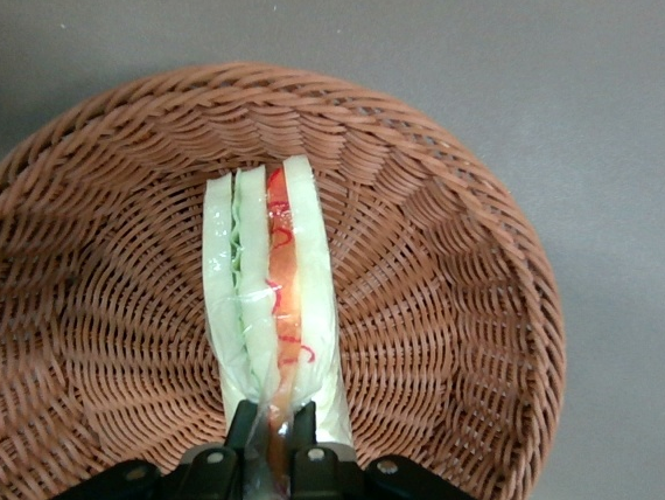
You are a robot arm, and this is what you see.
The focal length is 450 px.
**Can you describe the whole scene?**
A sandwich in clear plastic wrapping is held by black gripper jaws over a round, reddish-brown woven basket. The basket is otherwise empty and sits on a plain grey surface.

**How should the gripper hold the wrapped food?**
Gently, without squashing it.

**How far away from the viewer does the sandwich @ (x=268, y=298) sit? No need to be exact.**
16 centimetres

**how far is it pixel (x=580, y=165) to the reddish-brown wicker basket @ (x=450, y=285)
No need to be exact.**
10 centimetres

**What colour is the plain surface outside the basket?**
The surface outside the basket is grey.

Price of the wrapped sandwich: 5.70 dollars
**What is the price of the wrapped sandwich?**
5.70 dollars

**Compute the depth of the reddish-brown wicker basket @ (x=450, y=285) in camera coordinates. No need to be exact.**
25 centimetres

